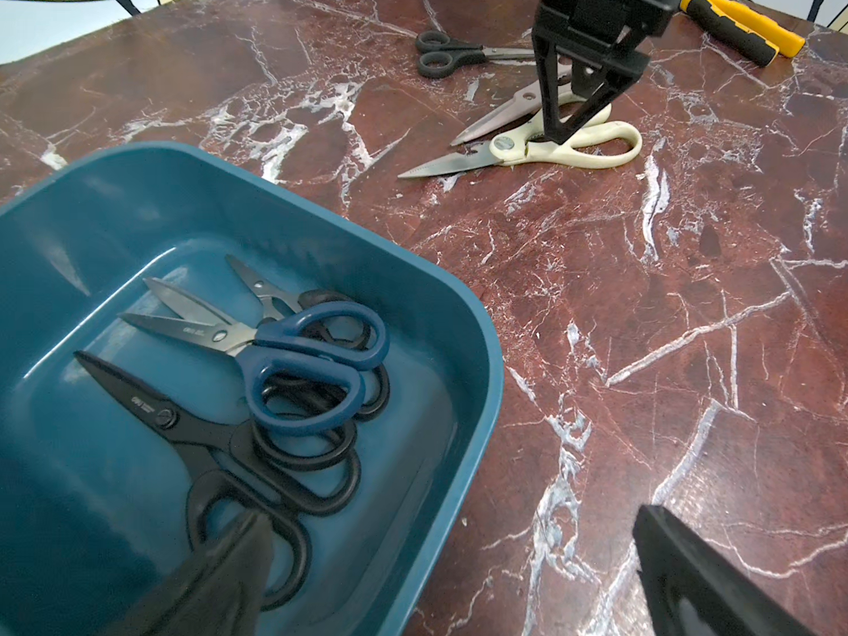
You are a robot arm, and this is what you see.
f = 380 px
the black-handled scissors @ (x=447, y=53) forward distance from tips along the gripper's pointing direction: 366 millimeters
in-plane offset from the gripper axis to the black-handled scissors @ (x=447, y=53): left: 4 millimeters, then up: 124 millimeters
